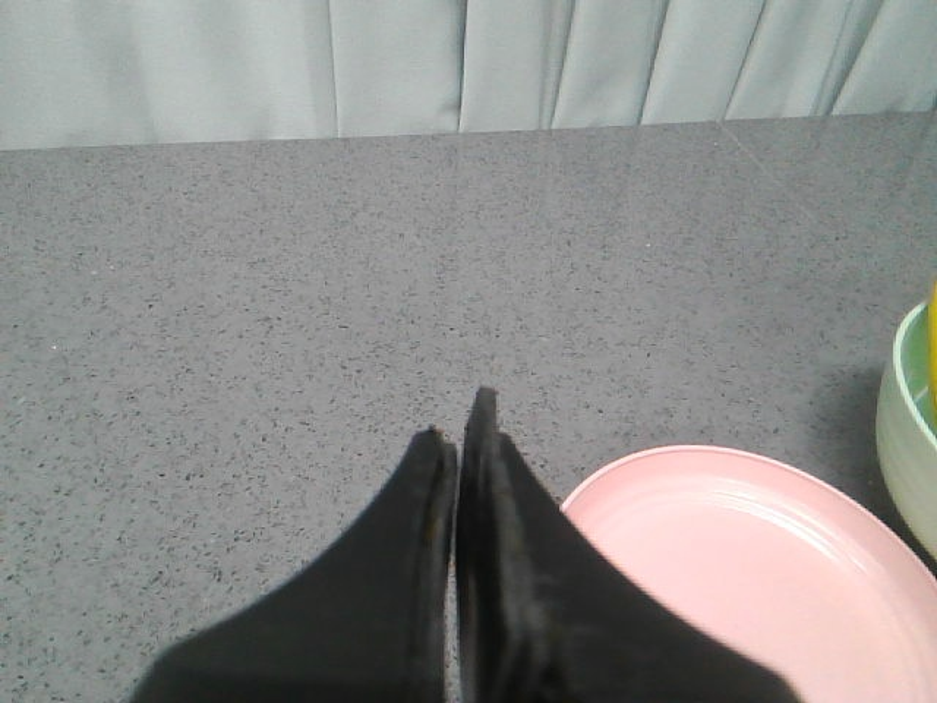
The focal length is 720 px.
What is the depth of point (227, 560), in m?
0.357
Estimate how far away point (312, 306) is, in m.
0.500
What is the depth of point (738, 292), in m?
0.543
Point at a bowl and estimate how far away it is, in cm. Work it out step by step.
Pixel: (905, 438)
Edge pixels: (906, 317), (906, 520)
Size in pixels = 520 − 317 = 203 px
Actual size ≈ 10.1 cm
Depth = focal length × actual size / size in pixels = 720 × 10.1 / 203 = 35.8 cm
